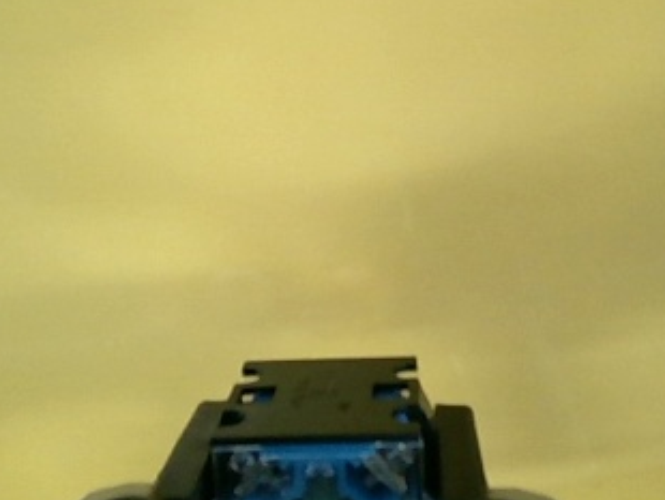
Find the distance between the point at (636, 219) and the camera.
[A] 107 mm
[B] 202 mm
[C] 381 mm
B
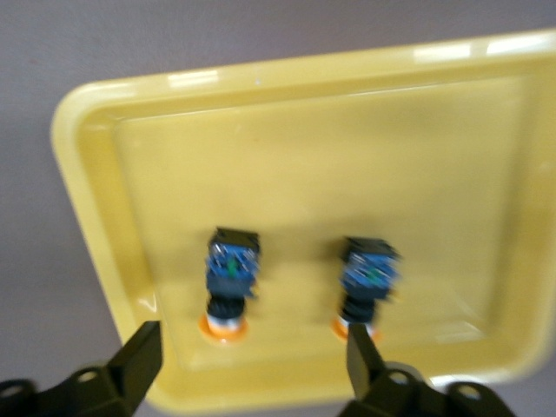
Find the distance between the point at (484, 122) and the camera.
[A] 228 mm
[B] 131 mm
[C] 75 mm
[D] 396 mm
A
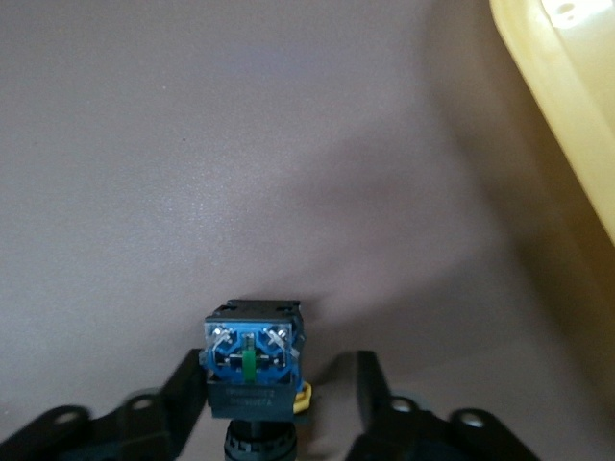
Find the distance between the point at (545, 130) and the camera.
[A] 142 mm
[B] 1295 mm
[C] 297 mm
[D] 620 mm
A
